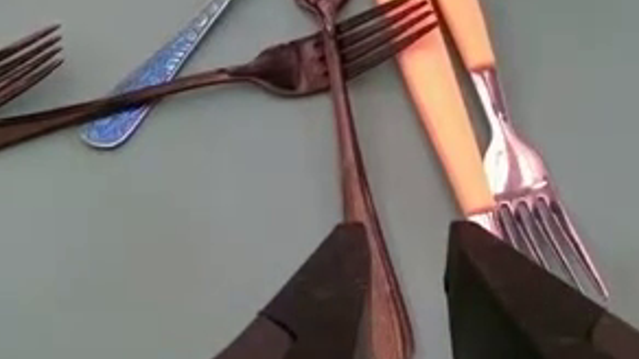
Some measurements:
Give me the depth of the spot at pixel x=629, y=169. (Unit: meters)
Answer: It's about 0.247 metres away.
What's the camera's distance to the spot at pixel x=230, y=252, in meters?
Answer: 0.239 metres.
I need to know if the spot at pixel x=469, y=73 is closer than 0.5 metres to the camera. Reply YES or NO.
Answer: YES
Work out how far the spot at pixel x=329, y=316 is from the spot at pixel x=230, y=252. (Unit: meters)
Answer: roughly 0.169 metres
